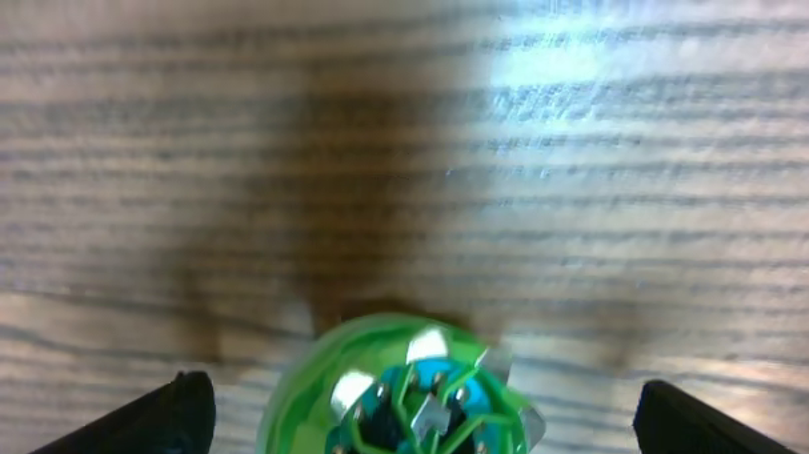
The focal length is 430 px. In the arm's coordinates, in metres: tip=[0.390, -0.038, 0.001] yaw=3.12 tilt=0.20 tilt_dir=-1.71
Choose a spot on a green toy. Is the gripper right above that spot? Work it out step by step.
Green toy: at (395, 406)
Spot straight below the gripper: (424, 394)
Gap right in the picture: about -0.006 m
Gap up in the picture: about 0.006 m (measured in the arm's xy plane; from this camera angle, the point appears below the landing spot)
Picture right, in the arm's axes = (cos(yaw), sin(yaw)) = (cos(3.12), sin(3.12)) = (-1.000, 0.022)
Picture up, in the arm's axes = (-sin(yaw), cos(yaw)) = (-0.022, -1.000)
Move = gap right * picture right + gap up * picture up = -0.006 * (-1.000, 0.022) + 0.006 * (-0.022, -1.000) = (0.006, -0.006) m
Goal = tip + move = (0.390, -0.038) + (0.006, -0.006) = (0.396, -0.044) m
Distance to move = sqrt(0.006^2 + (-0.006)^2) = 0.008 m
Lined up (within 0.02 m)? 0.008 < 0.02, so yes
